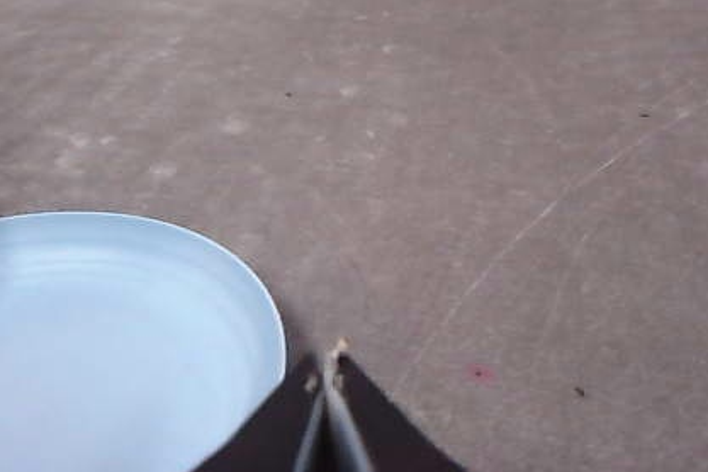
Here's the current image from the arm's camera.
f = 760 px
(1) does the tool need to go right to center on the blue plate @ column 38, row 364
Return a boolean.
Solution: false
(2) How far forward along the gripper's pointing direction does the blue plate sit relative to the gripper's fingertips?
Solution: 145 mm
